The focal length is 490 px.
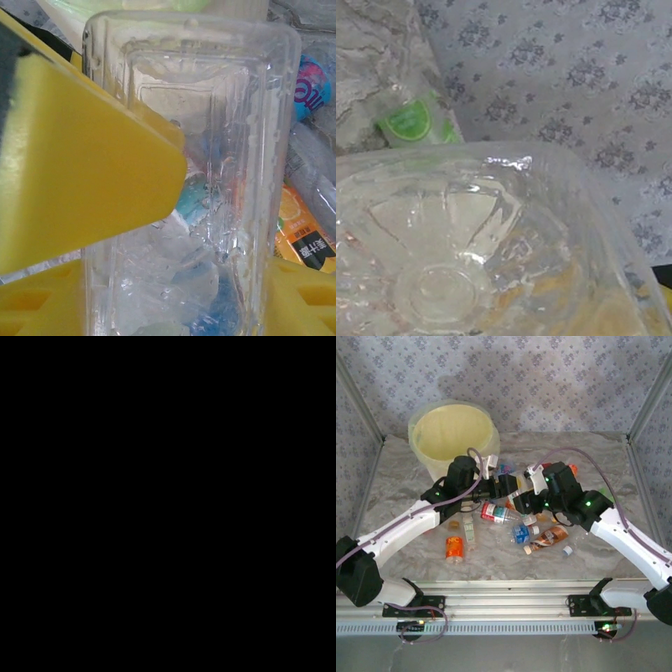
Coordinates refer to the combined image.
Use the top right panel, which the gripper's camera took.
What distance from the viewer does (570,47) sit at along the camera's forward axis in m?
0.67

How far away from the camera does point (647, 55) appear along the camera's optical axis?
0.63m

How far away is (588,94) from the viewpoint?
66.9 centimetres

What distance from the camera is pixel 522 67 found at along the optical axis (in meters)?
0.70

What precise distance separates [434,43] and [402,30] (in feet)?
0.45

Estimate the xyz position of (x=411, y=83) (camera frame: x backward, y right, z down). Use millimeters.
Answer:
(-589, -113, -101)

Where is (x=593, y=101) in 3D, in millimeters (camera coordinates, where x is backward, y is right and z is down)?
(-667, 115, -87)

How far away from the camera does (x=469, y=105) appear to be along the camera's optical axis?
739 millimetres

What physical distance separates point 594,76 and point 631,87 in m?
0.05

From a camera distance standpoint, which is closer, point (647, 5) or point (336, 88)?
point (336, 88)

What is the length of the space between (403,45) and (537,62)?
0.622ft

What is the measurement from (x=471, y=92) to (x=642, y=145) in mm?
254

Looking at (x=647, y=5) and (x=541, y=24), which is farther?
(x=541, y=24)

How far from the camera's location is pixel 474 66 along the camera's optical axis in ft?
2.38

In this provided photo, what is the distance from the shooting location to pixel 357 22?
20.98 inches

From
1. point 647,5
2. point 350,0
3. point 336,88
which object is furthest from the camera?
point 647,5

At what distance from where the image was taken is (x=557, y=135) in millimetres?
693
